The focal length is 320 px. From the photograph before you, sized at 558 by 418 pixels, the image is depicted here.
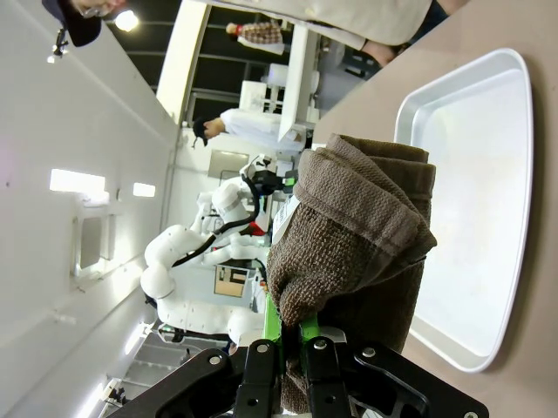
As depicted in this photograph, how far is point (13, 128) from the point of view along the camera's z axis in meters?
1.493

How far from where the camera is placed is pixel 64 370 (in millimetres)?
2256

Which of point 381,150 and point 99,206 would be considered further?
point 99,206

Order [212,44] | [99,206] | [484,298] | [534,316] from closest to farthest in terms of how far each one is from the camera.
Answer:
[534,316], [484,298], [99,206], [212,44]

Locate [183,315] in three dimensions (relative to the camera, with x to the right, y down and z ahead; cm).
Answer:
(-32.1, 33.8, 99.7)

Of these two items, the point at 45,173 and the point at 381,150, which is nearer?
the point at 381,150

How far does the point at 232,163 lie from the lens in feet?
20.351

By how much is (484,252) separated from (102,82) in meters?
3.394

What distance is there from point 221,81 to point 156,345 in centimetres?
524.8

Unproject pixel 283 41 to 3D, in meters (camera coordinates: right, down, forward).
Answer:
(0.080, -3.291, 5.424)

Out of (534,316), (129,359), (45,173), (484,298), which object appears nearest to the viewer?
(534,316)

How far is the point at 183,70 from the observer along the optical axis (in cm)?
592.9

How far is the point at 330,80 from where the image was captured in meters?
4.055

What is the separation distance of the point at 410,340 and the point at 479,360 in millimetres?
165

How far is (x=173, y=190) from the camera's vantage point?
241.17 inches

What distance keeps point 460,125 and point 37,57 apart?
246.7 cm

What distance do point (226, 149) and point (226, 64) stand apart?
73.21 inches

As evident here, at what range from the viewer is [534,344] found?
0.210 metres

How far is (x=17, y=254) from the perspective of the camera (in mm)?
1671

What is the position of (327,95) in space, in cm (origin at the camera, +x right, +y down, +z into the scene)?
(65.7, -164.3, 413.8)

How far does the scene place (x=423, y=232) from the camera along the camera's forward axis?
11.7 cm

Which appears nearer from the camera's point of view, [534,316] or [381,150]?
[381,150]

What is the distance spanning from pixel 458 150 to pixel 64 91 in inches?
108.19
